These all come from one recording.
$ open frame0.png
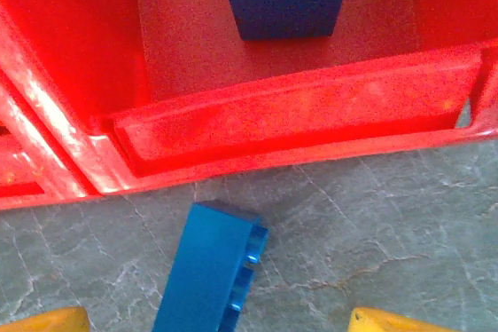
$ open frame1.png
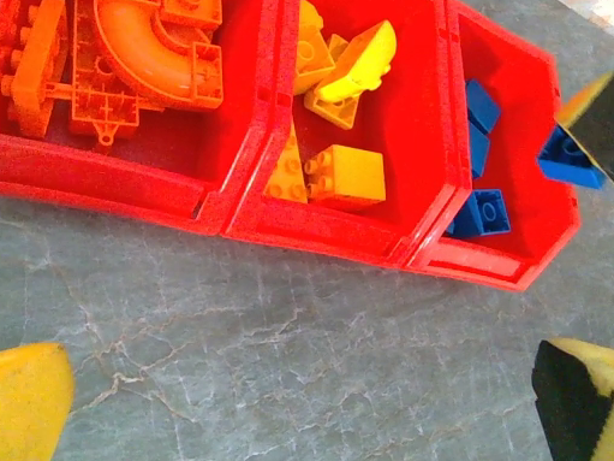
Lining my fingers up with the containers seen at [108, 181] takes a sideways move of 9 cm to the left.
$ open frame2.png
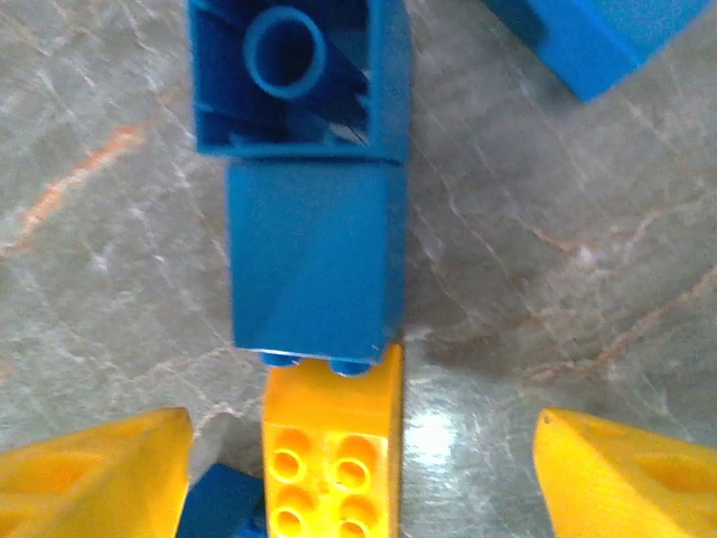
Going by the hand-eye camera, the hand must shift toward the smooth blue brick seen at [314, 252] up.
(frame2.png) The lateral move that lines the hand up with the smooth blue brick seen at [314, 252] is 1 cm to the left.
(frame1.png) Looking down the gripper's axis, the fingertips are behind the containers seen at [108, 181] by 12 cm.
